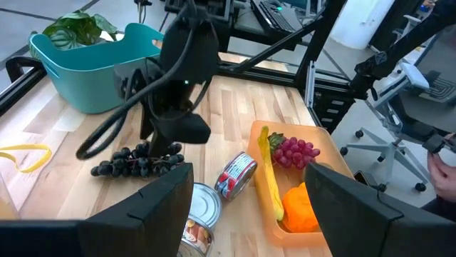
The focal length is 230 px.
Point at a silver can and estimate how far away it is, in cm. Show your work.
Pixel: (235, 177)
Endpoints: (220, 193), (251, 157)
Size in pixels = √((251 − 220)² + (193 − 157)²) = 48 px
True size ≈ 7.9 cm
Depth = focal length × true size / size in pixels = 230 × 7.9 / 48 = 37.9 cm
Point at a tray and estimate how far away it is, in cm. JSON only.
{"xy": [314, 134], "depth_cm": 53.8}
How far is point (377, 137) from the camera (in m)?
2.12
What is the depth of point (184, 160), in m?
0.46
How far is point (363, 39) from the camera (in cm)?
414.2
